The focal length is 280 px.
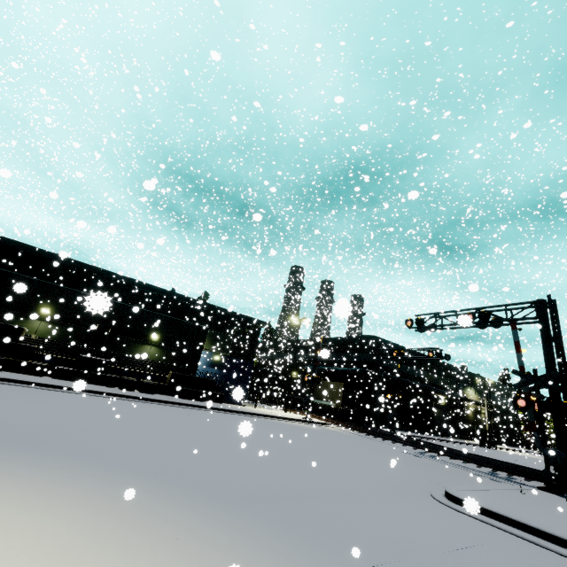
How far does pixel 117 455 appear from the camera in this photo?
7027 mm

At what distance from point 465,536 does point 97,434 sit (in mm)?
9957

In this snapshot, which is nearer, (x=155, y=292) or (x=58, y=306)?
(x=58, y=306)

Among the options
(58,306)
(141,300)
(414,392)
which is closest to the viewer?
(58,306)

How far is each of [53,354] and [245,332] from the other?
2180 cm

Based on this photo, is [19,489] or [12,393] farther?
[12,393]

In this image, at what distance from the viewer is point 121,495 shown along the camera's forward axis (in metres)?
4.98

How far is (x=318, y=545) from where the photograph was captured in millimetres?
4586

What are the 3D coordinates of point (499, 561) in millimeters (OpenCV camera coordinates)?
(4010, 5162, 5270)

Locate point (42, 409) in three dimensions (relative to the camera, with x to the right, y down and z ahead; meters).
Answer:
(-8.93, 4.67, 10.49)

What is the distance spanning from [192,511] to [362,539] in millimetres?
3076

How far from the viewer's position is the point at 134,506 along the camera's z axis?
15.4 feet

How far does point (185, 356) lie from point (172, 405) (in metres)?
7.97

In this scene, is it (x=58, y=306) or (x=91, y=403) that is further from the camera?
(x=58, y=306)

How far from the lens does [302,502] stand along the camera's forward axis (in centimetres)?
627

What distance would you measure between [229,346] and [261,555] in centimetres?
3479

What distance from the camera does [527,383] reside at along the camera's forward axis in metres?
13.9

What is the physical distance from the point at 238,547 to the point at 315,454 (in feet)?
28.8

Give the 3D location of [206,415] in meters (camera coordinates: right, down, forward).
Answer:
(-4.70, 8.12, 17.39)

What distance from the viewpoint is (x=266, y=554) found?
13.3ft

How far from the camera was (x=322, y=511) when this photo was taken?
5.99m

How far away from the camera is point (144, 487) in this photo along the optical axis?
5.49 m

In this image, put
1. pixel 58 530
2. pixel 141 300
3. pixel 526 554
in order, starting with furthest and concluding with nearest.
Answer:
pixel 141 300 > pixel 526 554 > pixel 58 530
